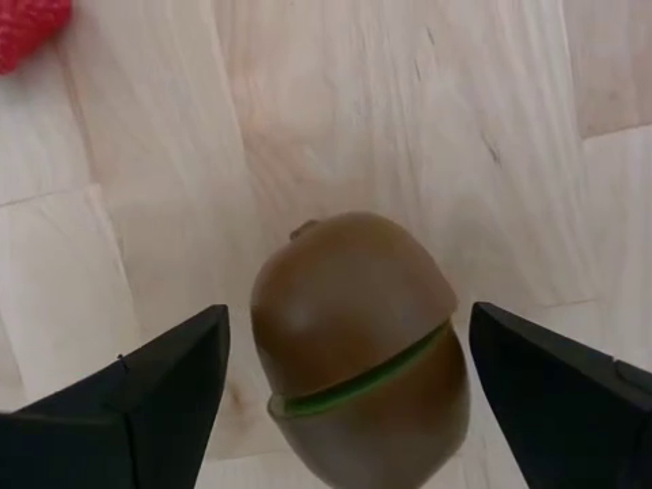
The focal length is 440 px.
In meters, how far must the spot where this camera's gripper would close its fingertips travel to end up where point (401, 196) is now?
0.04

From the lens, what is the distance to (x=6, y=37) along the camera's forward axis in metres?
0.11

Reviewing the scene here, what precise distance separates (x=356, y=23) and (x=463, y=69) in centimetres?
3.3

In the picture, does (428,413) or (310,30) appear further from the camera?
(310,30)

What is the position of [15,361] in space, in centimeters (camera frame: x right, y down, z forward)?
(-10.5, 4.0, 14.3)

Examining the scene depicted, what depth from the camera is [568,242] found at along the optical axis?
130 mm

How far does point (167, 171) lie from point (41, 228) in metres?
0.05

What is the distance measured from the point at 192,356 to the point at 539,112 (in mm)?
111

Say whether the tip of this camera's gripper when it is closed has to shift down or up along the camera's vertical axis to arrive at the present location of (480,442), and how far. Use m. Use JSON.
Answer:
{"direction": "down", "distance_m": 0.043}

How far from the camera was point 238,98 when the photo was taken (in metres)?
0.13

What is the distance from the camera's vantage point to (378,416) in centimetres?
9.2

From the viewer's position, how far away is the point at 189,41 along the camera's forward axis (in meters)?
0.13

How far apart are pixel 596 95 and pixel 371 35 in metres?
0.06

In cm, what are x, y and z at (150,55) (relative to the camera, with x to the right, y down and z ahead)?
(-5.2, -5.6, 12.6)

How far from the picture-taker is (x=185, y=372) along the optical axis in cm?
7.7

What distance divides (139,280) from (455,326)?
0.10 metres

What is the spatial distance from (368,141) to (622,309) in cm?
8.9

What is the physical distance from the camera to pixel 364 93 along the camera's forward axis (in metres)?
0.13

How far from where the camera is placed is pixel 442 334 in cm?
9.9

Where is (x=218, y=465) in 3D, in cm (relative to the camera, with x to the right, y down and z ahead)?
(-3.6, 7.4, 14.5)

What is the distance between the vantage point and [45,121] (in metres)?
0.13

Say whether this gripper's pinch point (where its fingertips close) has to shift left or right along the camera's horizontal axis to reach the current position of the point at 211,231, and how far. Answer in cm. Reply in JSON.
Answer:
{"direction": "left", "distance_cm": 4.1}

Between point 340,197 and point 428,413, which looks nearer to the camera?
point 428,413

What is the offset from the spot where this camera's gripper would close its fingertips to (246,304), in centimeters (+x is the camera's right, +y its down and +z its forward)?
(-3.0, 0.0, 2.7)
